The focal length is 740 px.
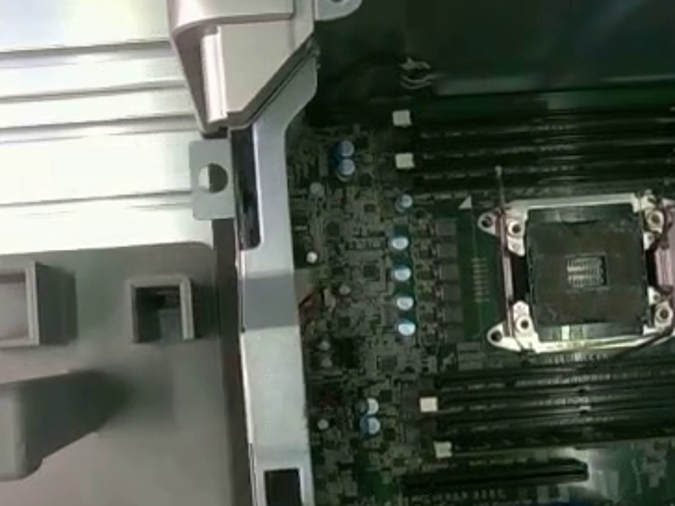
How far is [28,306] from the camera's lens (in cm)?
32.0

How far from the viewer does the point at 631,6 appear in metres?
0.281

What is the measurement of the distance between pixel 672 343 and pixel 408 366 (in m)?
0.132

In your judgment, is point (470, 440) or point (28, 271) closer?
point (28, 271)

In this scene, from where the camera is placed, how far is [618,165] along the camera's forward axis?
37.6 cm

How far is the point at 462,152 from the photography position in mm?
370

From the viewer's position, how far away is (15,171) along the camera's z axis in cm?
36.9

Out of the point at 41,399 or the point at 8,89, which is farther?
the point at 8,89

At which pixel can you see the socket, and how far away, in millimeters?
[581,280], 367 millimeters

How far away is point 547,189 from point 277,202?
193 millimetres

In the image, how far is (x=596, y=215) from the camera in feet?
1.220

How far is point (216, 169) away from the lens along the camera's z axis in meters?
0.225

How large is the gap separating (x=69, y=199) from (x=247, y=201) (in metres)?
0.183

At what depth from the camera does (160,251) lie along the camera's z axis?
36.7 centimetres

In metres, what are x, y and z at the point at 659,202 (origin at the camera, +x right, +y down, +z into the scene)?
(0.158, -0.024, 0.374)

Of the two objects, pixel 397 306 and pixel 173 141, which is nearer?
pixel 397 306

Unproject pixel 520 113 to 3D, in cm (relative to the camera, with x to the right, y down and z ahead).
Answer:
(9.0, -6.8, 37.5)

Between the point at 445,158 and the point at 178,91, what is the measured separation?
0.141 metres
